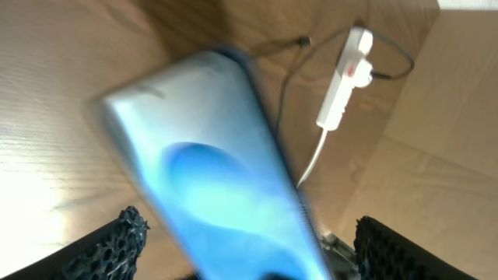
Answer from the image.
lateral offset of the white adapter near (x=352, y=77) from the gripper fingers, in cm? right: 18.6 cm
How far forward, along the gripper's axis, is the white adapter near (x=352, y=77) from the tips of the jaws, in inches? approximately 15.7 in
